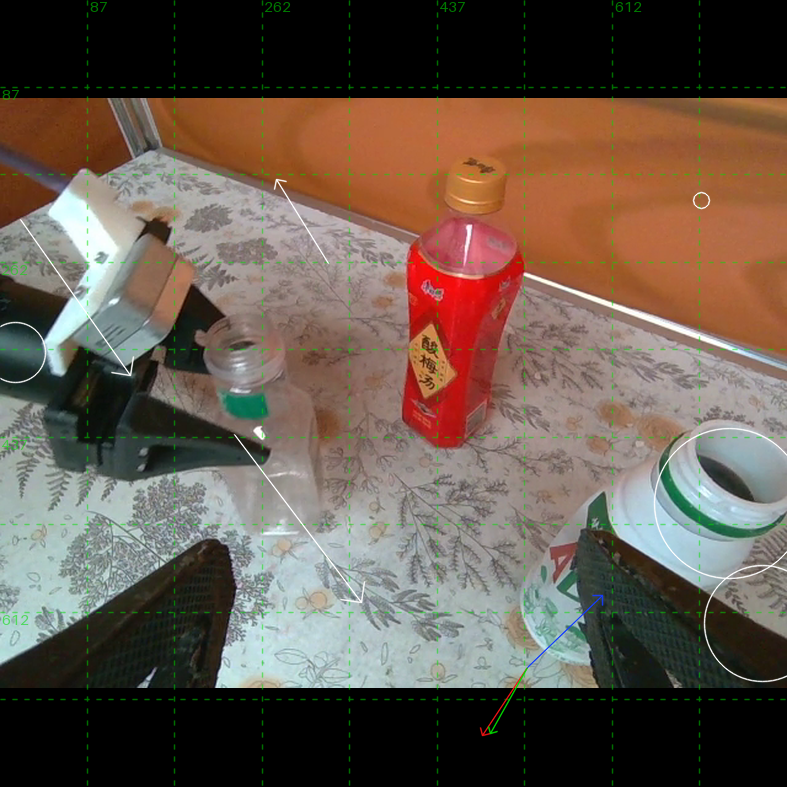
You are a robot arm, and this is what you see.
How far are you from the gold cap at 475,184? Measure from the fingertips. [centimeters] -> 19.7
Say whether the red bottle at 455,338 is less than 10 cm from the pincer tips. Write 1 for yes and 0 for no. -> 0
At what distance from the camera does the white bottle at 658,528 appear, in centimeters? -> 17.8
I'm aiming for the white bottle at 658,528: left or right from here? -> right
